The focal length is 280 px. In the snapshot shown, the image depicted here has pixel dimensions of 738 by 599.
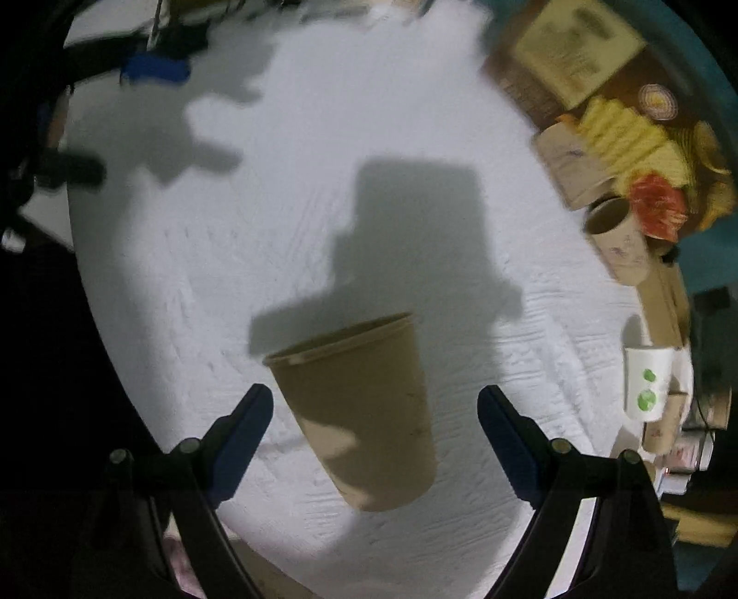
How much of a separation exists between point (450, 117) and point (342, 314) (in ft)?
0.73

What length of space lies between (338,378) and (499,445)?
6.3cm

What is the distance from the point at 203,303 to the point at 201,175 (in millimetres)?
95

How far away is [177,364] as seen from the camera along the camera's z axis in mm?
139

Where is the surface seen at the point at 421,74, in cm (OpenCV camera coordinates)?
(5.4, -26.3, 23.4)

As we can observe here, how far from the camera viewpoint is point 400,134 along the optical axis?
8.08 inches

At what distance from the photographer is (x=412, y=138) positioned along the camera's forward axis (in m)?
0.21

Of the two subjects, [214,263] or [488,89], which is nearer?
[214,263]

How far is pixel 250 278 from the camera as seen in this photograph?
159 mm

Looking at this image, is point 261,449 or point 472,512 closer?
point 261,449

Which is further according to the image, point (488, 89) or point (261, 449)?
point (488, 89)

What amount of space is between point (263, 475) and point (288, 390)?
0.08 meters

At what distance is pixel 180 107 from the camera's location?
161 mm

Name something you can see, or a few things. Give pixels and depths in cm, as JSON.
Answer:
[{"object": "cup", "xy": [365, 406], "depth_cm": 9.8}]

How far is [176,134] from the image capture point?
0.16 m

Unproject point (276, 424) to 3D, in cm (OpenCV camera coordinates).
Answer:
(-5.6, 6.7, 14.8)

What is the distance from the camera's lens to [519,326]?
199 mm

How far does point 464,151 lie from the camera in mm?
220
